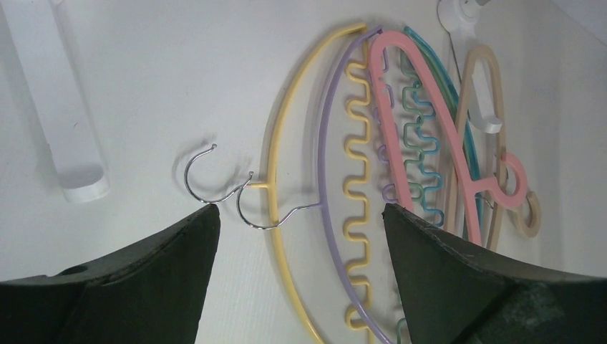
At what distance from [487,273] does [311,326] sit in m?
0.279

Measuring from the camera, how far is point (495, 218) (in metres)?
0.433

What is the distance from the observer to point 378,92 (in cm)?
37.7

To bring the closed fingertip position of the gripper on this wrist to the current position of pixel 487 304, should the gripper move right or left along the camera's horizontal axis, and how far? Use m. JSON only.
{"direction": "right", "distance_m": 0.041}

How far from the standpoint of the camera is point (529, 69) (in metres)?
0.542

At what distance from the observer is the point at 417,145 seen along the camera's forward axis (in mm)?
401

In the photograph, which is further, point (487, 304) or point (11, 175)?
point (11, 175)

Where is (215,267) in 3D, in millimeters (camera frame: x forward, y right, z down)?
(283, -82, 86)

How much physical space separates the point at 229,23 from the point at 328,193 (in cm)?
20.7

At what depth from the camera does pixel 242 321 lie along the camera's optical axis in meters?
0.287

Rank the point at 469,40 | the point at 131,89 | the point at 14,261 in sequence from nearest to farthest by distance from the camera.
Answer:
the point at 14,261, the point at 131,89, the point at 469,40

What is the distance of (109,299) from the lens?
0.214ft

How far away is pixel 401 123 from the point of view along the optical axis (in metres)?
0.395

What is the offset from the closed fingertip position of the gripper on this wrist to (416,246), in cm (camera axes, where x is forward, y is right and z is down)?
(-4.3, 4.0, 0.8)

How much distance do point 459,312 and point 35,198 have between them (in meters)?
0.290

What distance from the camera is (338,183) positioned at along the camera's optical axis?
1.142ft

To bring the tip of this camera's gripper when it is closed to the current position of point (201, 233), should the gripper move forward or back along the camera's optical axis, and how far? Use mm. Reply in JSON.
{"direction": "back", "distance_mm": 28}

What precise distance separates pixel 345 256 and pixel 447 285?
0.264 meters

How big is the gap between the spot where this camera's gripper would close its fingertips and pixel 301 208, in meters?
0.173

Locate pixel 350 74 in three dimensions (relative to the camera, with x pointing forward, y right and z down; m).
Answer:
(0.368, 0.054, -0.119)

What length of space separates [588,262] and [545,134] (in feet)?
0.820

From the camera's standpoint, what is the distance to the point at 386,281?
360mm

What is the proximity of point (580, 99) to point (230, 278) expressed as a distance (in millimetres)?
746

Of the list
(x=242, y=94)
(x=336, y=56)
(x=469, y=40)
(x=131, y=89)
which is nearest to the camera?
(x=131, y=89)

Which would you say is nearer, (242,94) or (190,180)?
(190,180)

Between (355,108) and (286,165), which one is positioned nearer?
(286,165)

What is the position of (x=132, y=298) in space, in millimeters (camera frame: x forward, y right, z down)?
(74, -42, 30)
